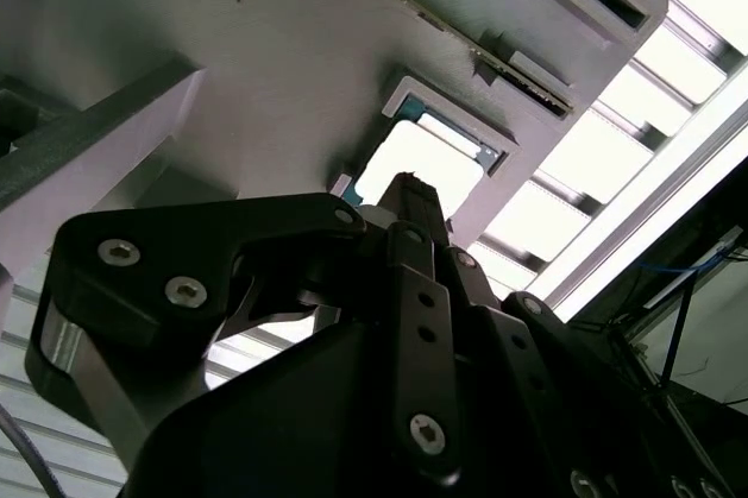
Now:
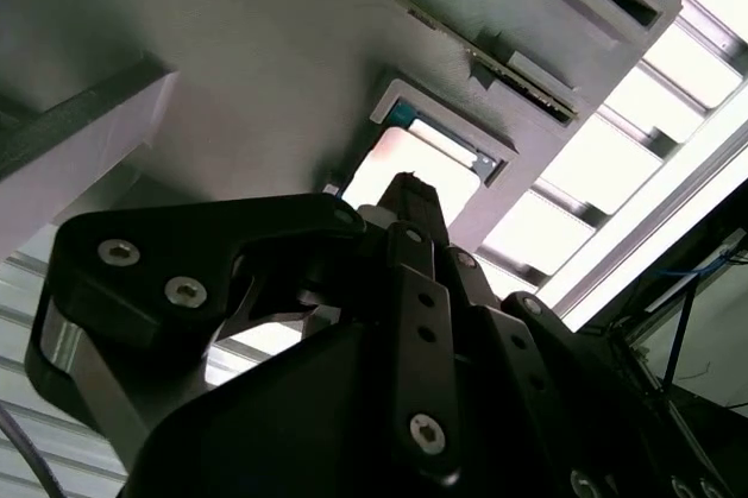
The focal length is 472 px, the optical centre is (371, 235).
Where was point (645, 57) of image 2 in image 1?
[635, 56]
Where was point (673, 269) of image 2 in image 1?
[672, 266]
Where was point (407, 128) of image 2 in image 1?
[416, 122]
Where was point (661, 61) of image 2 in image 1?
[651, 60]
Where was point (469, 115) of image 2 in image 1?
[473, 110]
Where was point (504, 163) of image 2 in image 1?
[506, 154]
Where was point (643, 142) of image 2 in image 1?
[635, 135]
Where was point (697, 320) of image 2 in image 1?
[695, 317]
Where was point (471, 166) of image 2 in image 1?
[475, 157]
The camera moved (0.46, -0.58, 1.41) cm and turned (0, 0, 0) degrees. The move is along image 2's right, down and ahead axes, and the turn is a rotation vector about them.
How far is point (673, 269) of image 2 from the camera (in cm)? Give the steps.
Same point in image 1: (672, 266)
Lens distortion: small
With the camera's turn undone = (672, 266) rotated by (0, 0, 0) degrees = (672, 266)
Disparity in y = 266 - 269 = -3 px, too small to triangulate
Depth ≈ 114.2 cm
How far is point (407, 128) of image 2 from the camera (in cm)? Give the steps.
Same point in image 1: (416, 122)
Lens distortion: small
With the camera's turn undone = (416, 122) rotated by (0, 0, 0) degrees = (416, 122)
Disparity in x = 416 - 407 = 9 px, too small to triangulate
Depth ≈ 17.0 cm
